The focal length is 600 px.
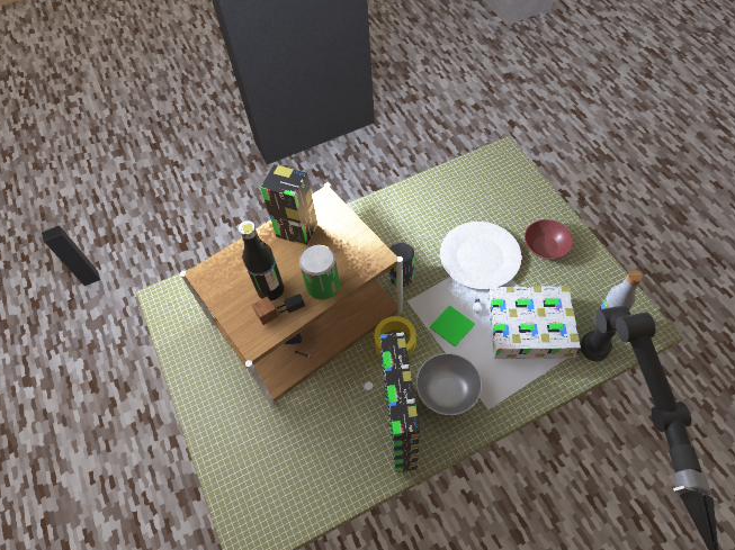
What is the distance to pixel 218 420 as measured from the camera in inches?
56.00

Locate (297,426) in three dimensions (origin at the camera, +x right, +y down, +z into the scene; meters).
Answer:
(-0.164, 0.357, 1.403)

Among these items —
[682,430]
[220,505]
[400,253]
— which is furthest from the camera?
[400,253]

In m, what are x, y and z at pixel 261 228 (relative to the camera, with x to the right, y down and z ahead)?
(-0.247, -0.108, 1.399)

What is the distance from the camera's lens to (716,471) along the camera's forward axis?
6.570ft

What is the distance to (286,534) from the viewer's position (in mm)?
1282

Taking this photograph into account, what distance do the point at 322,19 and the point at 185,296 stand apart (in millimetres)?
1327

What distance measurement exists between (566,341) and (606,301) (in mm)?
132

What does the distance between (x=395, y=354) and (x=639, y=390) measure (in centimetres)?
140.2

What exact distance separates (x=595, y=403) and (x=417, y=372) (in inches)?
40.05

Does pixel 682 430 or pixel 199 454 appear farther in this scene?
pixel 199 454

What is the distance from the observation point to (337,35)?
2429mm

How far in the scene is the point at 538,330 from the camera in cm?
142.9

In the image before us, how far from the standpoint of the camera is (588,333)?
144.8cm

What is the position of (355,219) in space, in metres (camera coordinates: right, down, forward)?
(-0.029, -0.129, 1.398)

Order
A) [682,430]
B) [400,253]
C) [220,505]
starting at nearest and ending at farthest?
[682,430] → [220,505] → [400,253]

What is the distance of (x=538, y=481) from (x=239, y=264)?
4.329ft

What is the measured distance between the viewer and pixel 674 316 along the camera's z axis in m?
2.309

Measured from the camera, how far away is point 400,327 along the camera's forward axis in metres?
1.507

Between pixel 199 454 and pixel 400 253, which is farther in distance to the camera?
pixel 400 253

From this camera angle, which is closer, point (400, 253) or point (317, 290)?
point (317, 290)

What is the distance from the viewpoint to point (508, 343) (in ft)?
4.642

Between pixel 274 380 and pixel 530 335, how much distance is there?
62.8 cm
